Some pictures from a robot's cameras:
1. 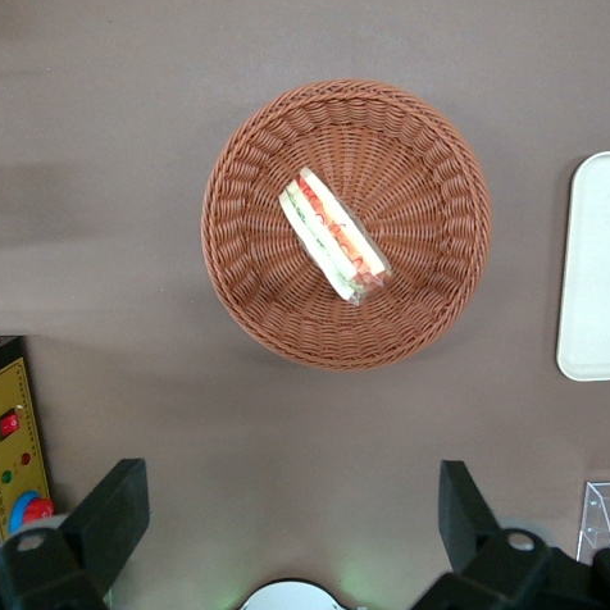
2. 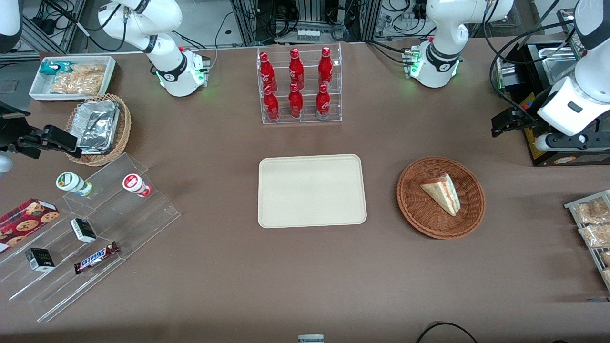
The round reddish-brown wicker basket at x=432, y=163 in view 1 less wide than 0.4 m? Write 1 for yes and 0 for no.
1
